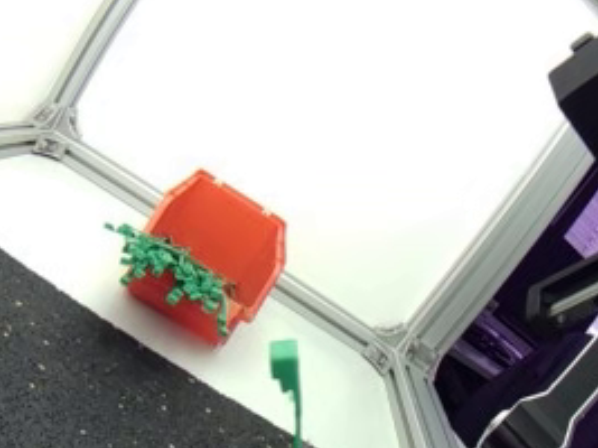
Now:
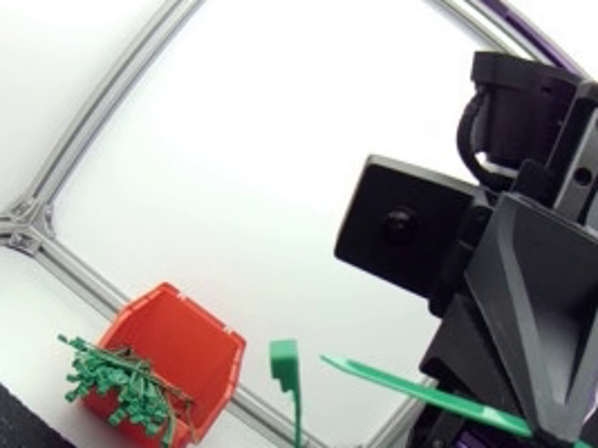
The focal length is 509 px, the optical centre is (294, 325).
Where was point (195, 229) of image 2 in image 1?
[225, 117]
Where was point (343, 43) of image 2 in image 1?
out of view
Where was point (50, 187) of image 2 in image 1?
[72, 90]
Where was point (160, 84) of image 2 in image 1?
out of view
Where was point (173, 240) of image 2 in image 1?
[203, 129]
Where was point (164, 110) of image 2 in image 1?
[184, 3]
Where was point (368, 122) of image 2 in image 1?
[394, 3]
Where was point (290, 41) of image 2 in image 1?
out of view
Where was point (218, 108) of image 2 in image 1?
out of view
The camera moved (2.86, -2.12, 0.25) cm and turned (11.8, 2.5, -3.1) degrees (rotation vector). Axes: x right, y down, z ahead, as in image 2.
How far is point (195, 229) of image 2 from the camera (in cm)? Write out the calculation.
Match in image 1: (225, 117)
Lens distortion: too large to triangulate
Depth by eye ≈ 78.9 cm
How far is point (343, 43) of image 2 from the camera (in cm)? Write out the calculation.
Match in image 1: out of view, so can't triangulate
Depth by eye ≈ 72.5 cm
